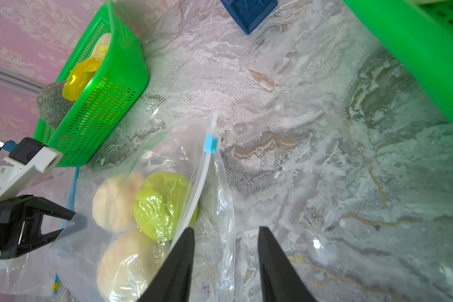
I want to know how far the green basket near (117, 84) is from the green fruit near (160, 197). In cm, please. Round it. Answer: Straight line: 26 centimeters.
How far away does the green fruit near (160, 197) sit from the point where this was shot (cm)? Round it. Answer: 20 centimeters or so.
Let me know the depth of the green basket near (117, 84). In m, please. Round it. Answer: 0.36 meters, roughly.
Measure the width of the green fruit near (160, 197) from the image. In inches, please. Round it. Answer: 2 inches or so.
